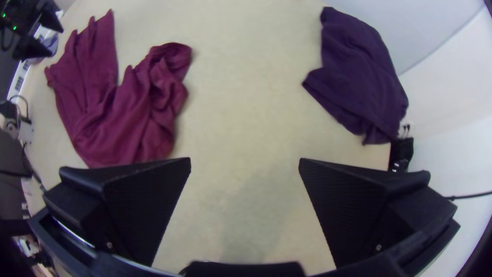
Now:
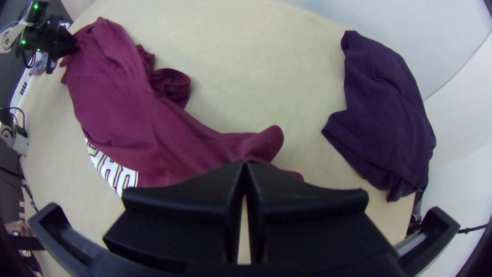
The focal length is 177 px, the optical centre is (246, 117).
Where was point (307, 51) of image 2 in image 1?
[290, 23]
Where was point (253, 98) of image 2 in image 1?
[247, 58]
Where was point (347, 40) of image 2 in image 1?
[325, 15]
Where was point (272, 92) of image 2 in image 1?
[262, 54]
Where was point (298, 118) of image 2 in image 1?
[282, 74]
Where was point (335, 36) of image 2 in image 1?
[315, 11]
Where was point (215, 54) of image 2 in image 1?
[214, 26]
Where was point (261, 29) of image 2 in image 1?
[251, 6]
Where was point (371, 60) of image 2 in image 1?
[345, 30]
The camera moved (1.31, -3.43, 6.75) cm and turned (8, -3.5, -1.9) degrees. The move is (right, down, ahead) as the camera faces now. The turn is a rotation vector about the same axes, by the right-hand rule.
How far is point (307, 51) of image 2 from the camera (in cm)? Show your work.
Same point in image 1: (290, 23)
Lens distortion: too large to triangulate
Depth by eye ≈ 29.9 cm
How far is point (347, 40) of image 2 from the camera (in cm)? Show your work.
Same point in image 1: (325, 15)
Lens distortion: too large to triangulate
Depth by eye ≈ 28.0 cm
